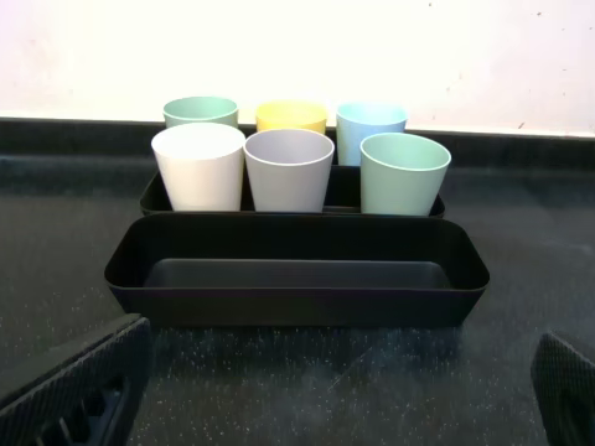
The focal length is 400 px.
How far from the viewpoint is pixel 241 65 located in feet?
1.489

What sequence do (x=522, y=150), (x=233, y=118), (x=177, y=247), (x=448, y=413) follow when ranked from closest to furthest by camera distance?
(x=448, y=413), (x=177, y=247), (x=233, y=118), (x=522, y=150)

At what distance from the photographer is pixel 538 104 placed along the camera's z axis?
47.2 centimetres

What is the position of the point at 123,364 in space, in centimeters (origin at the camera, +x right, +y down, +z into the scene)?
(-3.7, 3.1, 8.8)

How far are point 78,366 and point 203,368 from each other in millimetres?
198

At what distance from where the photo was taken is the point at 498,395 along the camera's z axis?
24.4cm

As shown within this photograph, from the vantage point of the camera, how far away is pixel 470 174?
50.1 cm

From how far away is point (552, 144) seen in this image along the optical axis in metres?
0.485

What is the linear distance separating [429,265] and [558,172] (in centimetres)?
29.6

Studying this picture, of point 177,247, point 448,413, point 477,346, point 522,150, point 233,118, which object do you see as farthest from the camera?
point 522,150

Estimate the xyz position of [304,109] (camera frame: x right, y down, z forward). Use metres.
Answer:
(0.008, -0.122, 0.432)

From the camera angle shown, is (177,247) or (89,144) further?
(89,144)

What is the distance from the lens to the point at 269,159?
36.6 centimetres

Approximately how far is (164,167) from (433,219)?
22.3cm

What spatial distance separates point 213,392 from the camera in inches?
9.71

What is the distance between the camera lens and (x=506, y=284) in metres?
0.331

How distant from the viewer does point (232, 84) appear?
1.529 feet

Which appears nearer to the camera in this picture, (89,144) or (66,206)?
(66,206)

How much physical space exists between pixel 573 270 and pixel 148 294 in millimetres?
355

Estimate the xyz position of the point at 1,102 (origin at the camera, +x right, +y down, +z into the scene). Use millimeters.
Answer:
(-341, -140, 484)

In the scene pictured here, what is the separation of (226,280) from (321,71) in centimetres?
26.6

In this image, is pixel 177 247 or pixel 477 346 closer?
pixel 477 346

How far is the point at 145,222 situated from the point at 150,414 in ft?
0.462
